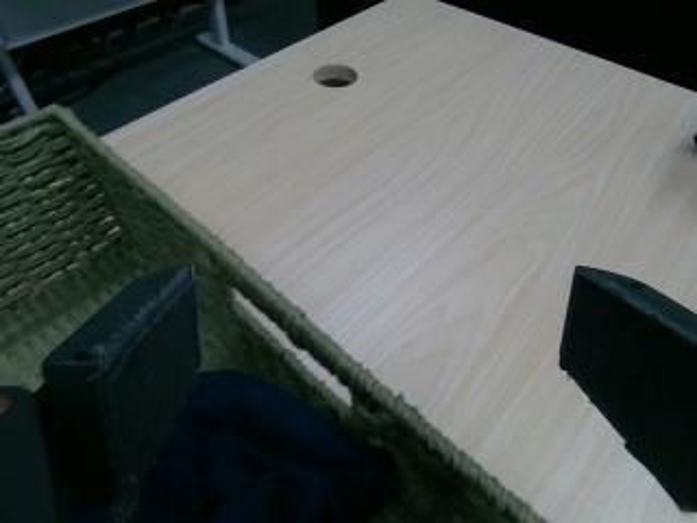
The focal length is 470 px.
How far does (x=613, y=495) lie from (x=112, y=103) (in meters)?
1.80

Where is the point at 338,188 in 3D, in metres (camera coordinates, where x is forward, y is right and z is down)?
(0.402, -0.008, -0.062)

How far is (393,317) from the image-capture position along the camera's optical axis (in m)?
0.32

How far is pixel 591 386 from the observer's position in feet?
0.30

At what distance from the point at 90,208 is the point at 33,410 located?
0.946 feet

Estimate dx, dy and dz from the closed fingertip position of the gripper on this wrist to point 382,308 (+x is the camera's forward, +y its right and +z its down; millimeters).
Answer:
(212, 16, 25)

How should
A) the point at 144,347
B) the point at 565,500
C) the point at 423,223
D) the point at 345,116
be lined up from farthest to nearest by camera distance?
1. the point at 345,116
2. the point at 423,223
3. the point at 565,500
4. the point at 144,347

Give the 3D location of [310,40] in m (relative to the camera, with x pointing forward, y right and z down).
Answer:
(0.569, -0.046, -0.267)

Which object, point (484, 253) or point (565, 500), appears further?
point (484, 253)

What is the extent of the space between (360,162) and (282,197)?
0.267 ft

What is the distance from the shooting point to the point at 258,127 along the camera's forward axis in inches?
17.86

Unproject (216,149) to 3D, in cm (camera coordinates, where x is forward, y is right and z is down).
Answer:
(42.9, -12.0, -10.2)

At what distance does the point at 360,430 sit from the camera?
0.19 meters

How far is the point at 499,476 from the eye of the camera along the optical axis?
26.1 centimetres

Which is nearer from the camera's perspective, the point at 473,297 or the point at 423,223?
the point at 473,297

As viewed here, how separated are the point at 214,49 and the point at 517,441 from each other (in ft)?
6.32

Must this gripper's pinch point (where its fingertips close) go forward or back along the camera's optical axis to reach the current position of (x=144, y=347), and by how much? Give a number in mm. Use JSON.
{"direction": "back", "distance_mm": 41}

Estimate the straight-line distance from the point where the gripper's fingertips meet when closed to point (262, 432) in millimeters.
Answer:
123

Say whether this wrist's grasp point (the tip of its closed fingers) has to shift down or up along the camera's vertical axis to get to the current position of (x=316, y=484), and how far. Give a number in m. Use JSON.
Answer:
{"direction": "down", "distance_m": 0.084}

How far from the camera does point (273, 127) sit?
0.46m

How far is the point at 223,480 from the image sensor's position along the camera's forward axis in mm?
205

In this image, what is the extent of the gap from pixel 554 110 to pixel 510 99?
0.04 meters

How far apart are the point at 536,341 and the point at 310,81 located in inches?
13.93

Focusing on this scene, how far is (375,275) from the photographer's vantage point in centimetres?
34.3

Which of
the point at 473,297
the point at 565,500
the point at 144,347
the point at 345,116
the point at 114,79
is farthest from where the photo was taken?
the point at 114,79

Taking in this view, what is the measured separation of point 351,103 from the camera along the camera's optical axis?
485mm
